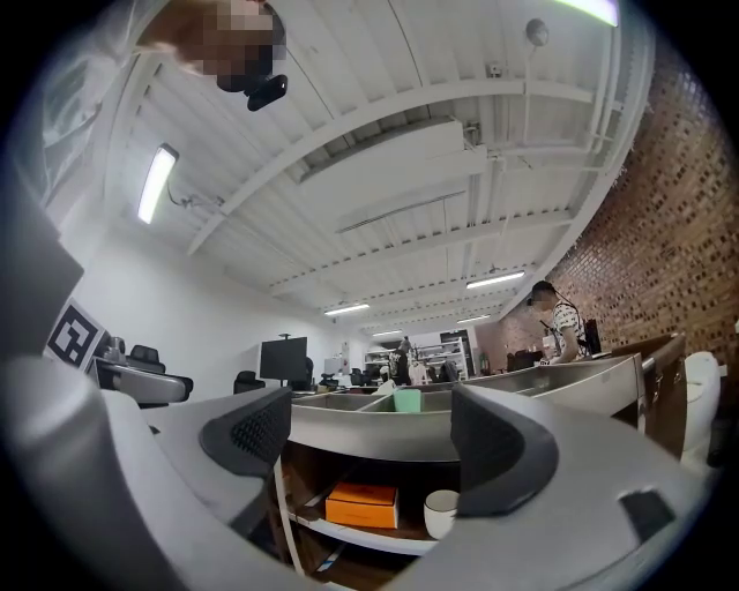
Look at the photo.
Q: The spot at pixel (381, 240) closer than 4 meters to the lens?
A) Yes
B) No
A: A
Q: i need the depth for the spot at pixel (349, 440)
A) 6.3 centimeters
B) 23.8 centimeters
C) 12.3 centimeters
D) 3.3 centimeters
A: B
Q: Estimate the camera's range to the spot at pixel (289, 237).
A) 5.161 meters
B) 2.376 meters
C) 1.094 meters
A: B
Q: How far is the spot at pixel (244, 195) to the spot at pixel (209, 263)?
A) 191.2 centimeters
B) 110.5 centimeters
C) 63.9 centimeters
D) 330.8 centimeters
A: A
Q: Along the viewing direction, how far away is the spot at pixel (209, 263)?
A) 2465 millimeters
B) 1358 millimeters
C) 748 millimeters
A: A
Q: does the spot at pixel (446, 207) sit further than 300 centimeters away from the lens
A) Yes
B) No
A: B
